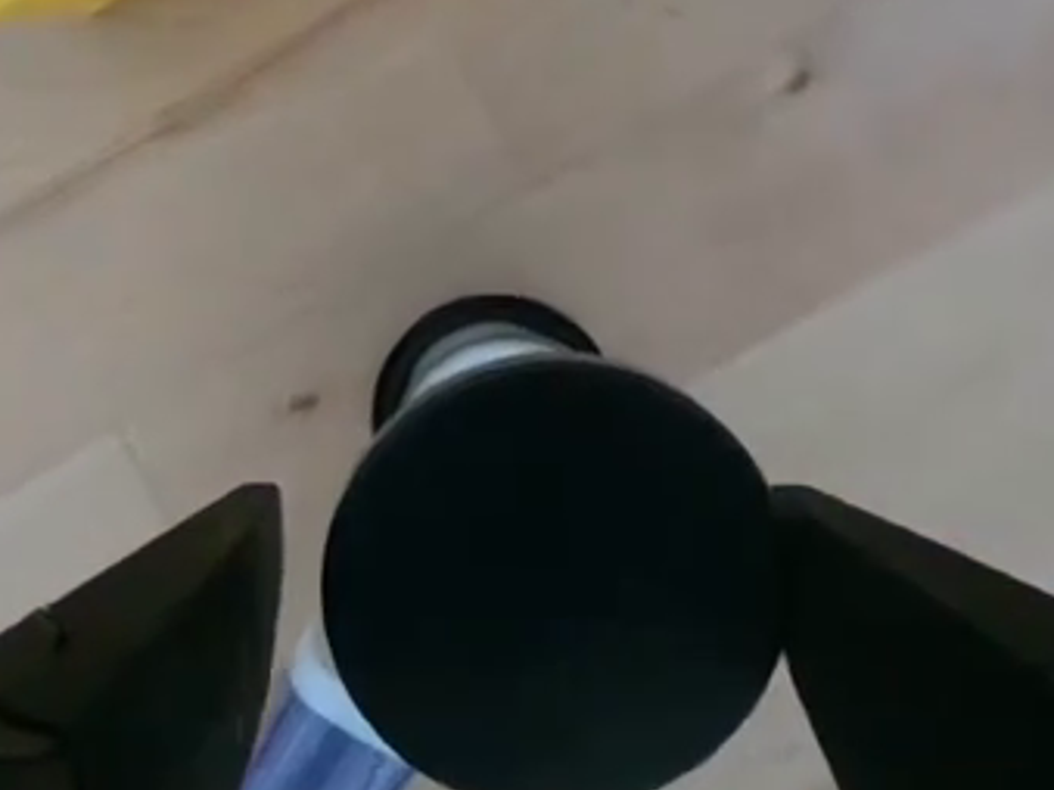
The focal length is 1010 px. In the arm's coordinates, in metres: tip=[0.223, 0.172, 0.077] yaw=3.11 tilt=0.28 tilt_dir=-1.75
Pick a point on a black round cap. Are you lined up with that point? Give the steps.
Black round cap: pixel (554, 555)
Spot straight below the gripper: (520, 520)
Error right in the picture ≈ 0.001 m
Error up in the picture ≈ 0.001 m
Picture right, in the arm's axes = (cos(yaw), sin(yaw)) = (cos(3.11), sin(3.11)) = (-1.000, 0.032)
Picture up, in the arm's axes = (-sin(yaw), cos(yaw)) = (-0.032, -1.000)
Move = error right × picture right + error up × picture up = 0.001 × (-1.000, 0.032) + 0.001 × (-0.032, -1.000) = (-0.001, -0.001) m
New position = tip + move = (0.223, 0.172) + (-0.001, -0.001) = (0.222, 0.171) m
Length of the move = √((-0.001)² + (-0.001)²) = 0.001 m
Lined up (within 0.02 m)? 0.001 < 0.02, so yes
